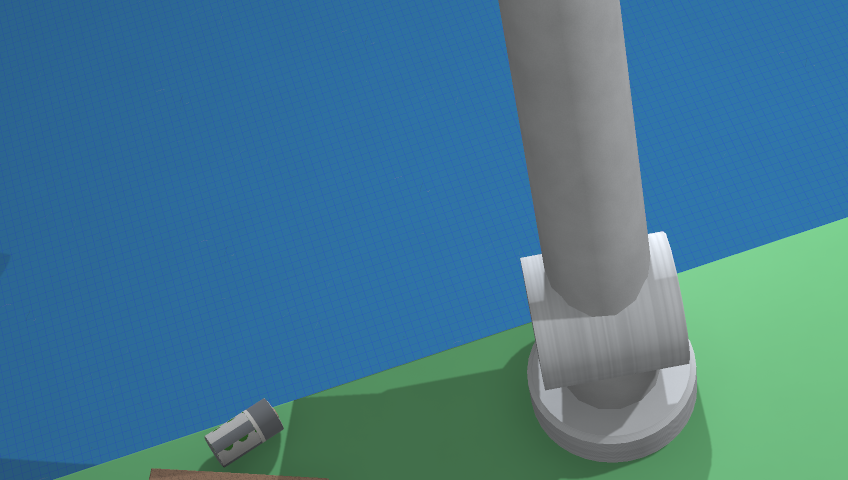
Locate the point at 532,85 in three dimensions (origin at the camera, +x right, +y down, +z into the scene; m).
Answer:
(0.062, -0.088, 1.142)

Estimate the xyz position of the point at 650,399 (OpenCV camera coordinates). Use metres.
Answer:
(0.152, 0.107, 1.345)

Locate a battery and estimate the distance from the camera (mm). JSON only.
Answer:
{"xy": [244, 432], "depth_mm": 1386}

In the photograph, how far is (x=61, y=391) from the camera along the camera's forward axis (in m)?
2.210

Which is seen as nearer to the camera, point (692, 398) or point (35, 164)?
point (692, 398)

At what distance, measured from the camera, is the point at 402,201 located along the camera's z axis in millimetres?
2288

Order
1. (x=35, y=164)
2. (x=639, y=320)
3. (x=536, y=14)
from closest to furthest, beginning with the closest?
(x=536, y=14) < (x=639, y=320) < (x=35, y=164)

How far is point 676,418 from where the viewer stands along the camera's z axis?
1342 millimetres

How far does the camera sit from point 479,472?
1372 millimetres

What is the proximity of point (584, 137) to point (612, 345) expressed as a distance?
0.166 m

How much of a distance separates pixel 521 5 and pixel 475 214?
116.7cm

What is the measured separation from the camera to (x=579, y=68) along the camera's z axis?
3.691 feet

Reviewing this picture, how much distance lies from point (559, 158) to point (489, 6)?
127.9cm

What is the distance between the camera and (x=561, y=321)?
4.138 ft

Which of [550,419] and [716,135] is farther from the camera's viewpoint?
[716,135]

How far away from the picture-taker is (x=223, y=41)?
8.064 ft

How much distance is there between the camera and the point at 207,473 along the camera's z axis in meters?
1.358

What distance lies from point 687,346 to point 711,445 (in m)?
0.117
